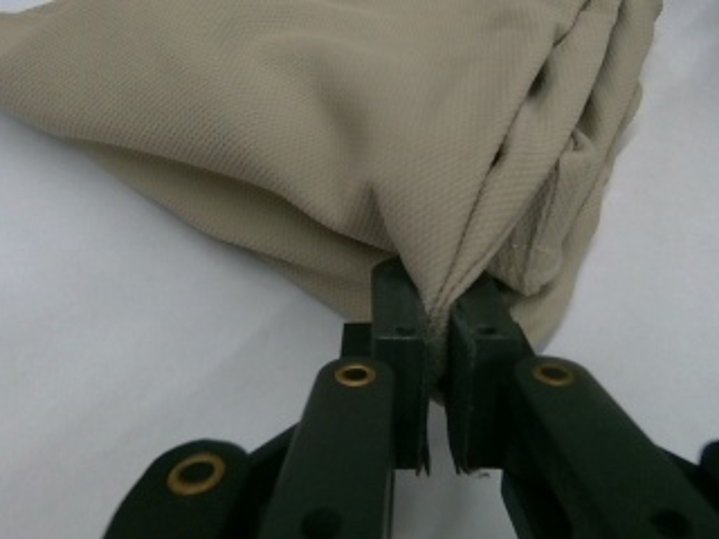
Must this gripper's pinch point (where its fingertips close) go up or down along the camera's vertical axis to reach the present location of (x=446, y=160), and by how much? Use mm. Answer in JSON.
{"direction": "up", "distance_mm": 27}

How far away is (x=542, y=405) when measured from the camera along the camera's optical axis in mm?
64

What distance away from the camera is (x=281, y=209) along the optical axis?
0.11m

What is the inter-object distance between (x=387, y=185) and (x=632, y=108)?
0.377 ft

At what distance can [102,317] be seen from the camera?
12.0 cm

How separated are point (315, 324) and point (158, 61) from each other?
7.6 centimetres

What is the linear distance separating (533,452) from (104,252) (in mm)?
114

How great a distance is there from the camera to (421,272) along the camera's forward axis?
86 mm

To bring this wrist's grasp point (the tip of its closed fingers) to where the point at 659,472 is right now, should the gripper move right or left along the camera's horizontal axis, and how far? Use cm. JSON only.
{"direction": "right", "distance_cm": 1.9}

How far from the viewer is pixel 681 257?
5.17 inches

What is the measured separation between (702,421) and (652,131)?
0.09m

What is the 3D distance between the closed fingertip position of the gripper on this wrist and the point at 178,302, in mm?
59

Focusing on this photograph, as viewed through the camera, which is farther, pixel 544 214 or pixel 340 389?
pixel 544 214

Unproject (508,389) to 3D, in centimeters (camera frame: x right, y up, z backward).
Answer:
(2.3, -1.8, -7.3)

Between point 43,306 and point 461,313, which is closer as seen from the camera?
point 461,313

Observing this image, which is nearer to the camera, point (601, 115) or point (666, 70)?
point (601, 115)

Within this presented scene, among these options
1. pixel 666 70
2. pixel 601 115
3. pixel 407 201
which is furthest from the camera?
pixel 666 70

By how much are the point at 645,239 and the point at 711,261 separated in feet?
0.06

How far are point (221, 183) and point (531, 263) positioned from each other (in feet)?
0.25

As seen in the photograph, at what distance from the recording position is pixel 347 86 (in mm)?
109

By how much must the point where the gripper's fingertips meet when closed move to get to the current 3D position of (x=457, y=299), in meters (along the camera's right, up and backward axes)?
(0.004, 0.002, 0.027)

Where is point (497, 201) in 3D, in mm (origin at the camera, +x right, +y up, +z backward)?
(25, 12, -86)

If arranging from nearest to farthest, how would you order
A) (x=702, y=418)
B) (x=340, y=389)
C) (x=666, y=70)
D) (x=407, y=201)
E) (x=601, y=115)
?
(x=340, y=389)
(x=407, y=201)
(x=702, y=418)
(x=601, y=115)
(x=666, y=70)

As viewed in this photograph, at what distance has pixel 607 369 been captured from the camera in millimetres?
116

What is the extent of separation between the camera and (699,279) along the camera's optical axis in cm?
12.8

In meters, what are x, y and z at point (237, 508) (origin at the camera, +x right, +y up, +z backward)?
(-0.014, -0.027, -0.054)

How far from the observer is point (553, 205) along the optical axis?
9.4cm
